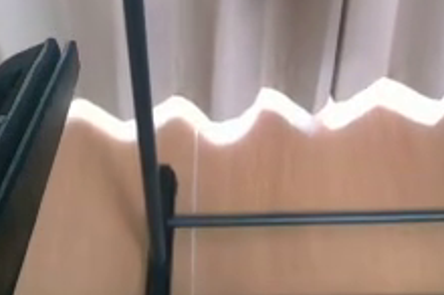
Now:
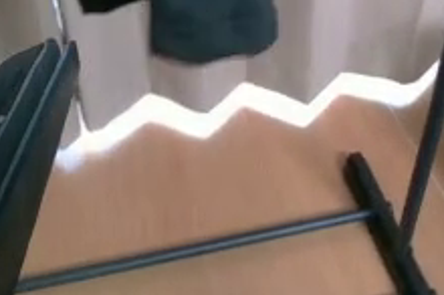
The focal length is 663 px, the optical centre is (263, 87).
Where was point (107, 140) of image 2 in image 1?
[344, 109]
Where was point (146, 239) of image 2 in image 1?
[381, 199]
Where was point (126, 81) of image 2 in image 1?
[372, 60]
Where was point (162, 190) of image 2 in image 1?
[393, 161]
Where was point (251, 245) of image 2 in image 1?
out of view
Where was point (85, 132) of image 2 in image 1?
[329, 98]
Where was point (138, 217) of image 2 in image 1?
[373, 179]
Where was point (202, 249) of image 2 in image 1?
[434, 216]
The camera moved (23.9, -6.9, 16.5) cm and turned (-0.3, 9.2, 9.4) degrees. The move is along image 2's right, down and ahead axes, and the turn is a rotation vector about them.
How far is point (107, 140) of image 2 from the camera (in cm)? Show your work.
In image 1: (344, 109)
Lens distortion: small
Without the rotation = (344, 109) rotated by (0.3, -9.2, -9.4) degrees = (240, 101)
Disparity in x = 240 - 107 = 133 px
Pixels from centre = 240 - 263 = -23 px
Depth = (focal length * move right - pixels from centre * move ahead) / disparity = (663 * 23.9 - (-23) * 16.5) / 133 = (15845.7 - (-379.5)) / 133 = 16225.2 / 133 = 122.0 cm
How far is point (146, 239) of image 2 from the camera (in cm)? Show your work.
In image 1: (381, 199)
Lens distortion: small
Without the rotation = (381, 199) rotated by (0.3, -9.2, -9.4) degrees = (290, 182)
Disparity in x = 290 - 146 = 144 px
Pixels from centre = 290 - 263 = 27 px
Depth = (focal length * move right - pixels from centre * move ahead) / disparity = (663 * 23.9 - 27 * 16.5) / 144 = (15845.7 - 445.5) / 144 = 15400.2 / 144 = 106.9 cm
